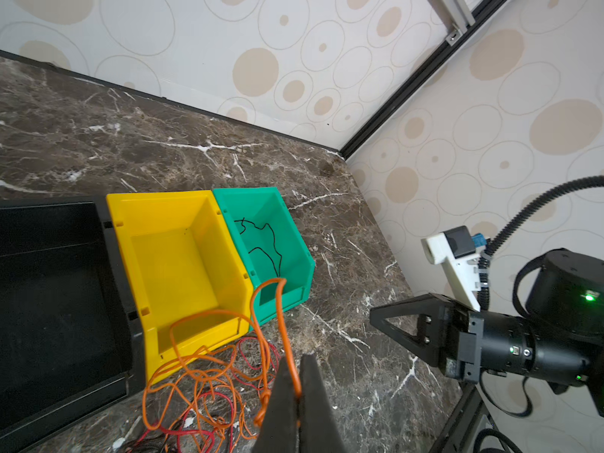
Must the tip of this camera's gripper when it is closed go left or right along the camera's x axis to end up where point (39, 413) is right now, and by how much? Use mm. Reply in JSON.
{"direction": "left", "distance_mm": 196}

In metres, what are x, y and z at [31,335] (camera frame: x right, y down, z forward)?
(-0.252, 0.095, 0.229)

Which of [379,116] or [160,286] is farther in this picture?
[379,116]

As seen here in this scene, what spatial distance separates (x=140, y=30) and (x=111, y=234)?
1.198 ft

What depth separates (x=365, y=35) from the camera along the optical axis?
1.903ft

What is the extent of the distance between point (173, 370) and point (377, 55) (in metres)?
0.732

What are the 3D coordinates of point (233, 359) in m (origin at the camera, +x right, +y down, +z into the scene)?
(-0.090, 0.163, 0.329)

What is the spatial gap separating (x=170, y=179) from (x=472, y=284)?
44.4 cm

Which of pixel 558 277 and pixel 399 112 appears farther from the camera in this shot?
pixel 399 112

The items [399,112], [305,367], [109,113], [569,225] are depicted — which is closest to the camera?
[305,367]

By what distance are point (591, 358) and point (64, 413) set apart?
0.468 metres

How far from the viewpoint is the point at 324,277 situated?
0.515 metres

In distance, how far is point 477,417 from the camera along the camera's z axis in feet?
1.963

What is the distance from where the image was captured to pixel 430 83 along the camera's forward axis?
724 millimetres

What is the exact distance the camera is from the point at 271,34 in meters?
0.502

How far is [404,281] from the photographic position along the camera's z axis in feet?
2.308

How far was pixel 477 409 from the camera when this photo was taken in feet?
2.023

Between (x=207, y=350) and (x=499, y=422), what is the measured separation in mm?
753

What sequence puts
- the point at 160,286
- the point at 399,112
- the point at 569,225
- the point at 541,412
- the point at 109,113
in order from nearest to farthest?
1. the point at 160,286
2. the point at 109,113
3. the point at 569,225
4. the point at 541,412
5. the point at 399,112

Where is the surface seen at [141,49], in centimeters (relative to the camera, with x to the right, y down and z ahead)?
(-28.1, -28.9, 43.5)

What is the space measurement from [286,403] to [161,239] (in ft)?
1.101

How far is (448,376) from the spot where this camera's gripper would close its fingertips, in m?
0.240

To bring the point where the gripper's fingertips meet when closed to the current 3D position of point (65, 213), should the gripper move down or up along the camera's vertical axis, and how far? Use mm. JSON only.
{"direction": "up", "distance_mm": 63}

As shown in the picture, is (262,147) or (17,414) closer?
(17,414)

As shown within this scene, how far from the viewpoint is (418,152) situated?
0.752 m

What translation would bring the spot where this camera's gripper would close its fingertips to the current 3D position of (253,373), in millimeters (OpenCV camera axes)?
(-62, 135, 245)

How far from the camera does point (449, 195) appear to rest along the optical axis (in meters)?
0.696
